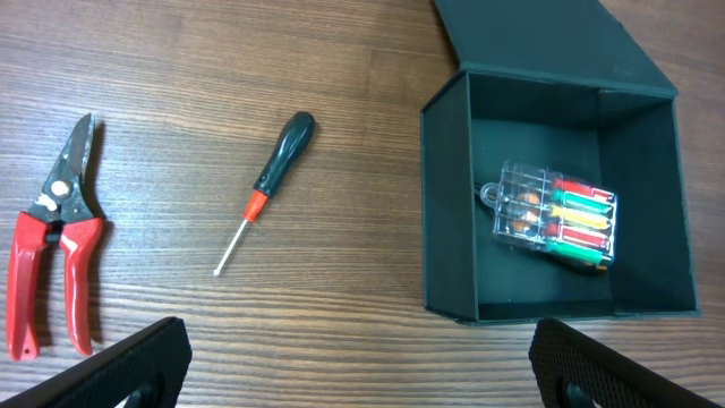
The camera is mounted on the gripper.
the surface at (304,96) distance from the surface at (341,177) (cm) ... 7.7
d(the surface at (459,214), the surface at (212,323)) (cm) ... 20.1
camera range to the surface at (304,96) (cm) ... 31.8
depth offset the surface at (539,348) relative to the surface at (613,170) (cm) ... -26.6
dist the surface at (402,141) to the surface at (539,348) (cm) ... 25.8
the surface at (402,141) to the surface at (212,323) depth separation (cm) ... 5.5
